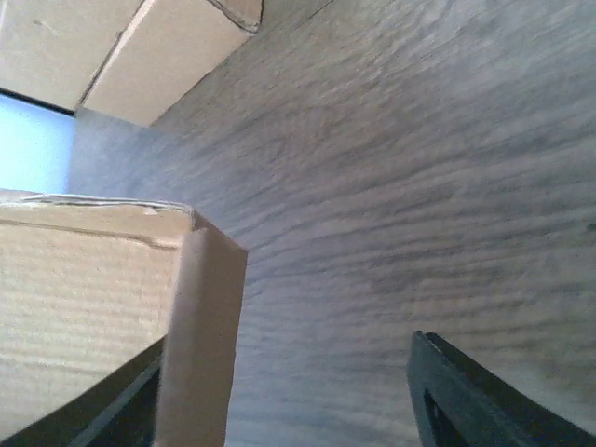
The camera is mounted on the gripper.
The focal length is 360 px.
Q1. Could you figure out which of pixel (289, 305) and pixel (485, 287) is farther away?
A1. pixel (289, 305)

Q2. Not the pixel distance, the real one: how far is pixel (266, 413) from pixel (136, 110)? [centimeters]
A2. 28.4

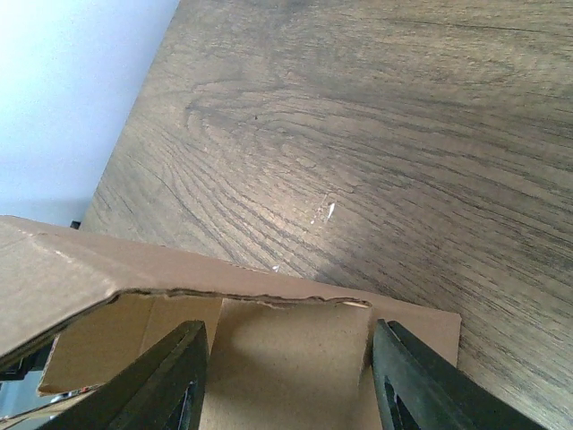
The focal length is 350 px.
Q3. Could you figure out which of pixel (502, 372) and pixel (415, 14) is farther away?
A3. pixel (415, 14)

Q4. Not the pixel distance, the real one: how far is pixel (270, 214) from pixel (502, 372)? [centimeters]
A4. 18.9

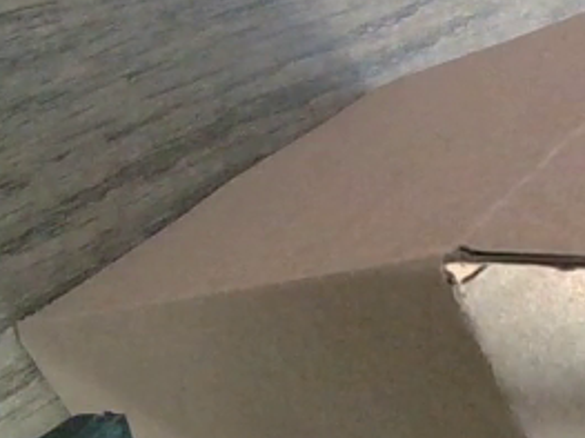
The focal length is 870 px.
Q5. Could you figure out which of pixel (3, 296) and pixel (219, 41) is farther away?
A5. pixel (219, 41)

Q6. Not the pixel distance, the real one: how far is pixel (537, 152) from pixel (130, 214)? [centimeters]
A6. 10.4

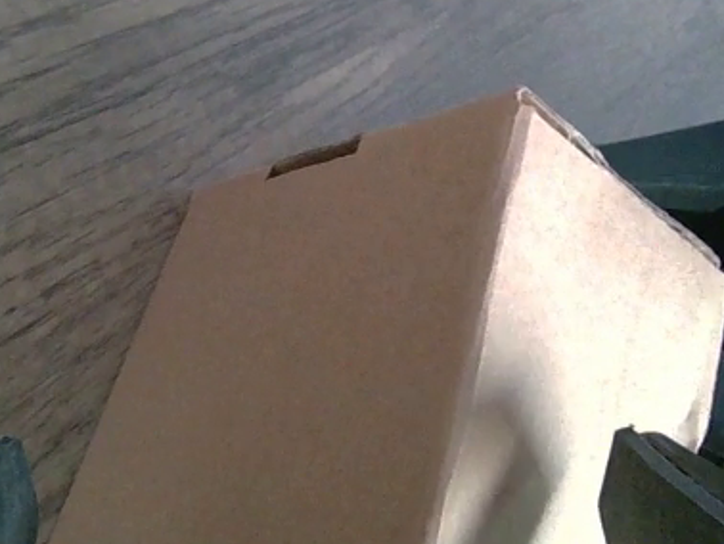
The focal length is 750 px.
Q7. Could you figure out which of pixel (332, 92) and pixel (592, 110) is farther away?
A7. pixel (592, 110)

Q8. Not the pixel distance, the real one: how far is pixel (12, 58) from pixel (62, 232)? [centimeters]
A8. 4.0

